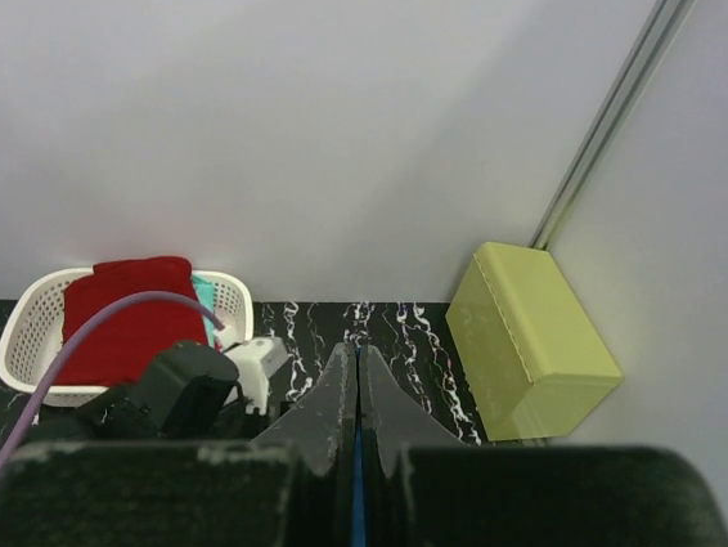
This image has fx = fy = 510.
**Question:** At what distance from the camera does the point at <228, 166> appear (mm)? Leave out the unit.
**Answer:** 748

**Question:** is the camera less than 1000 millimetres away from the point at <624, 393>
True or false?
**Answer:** True

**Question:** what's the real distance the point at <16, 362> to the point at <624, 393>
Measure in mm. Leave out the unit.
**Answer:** 900

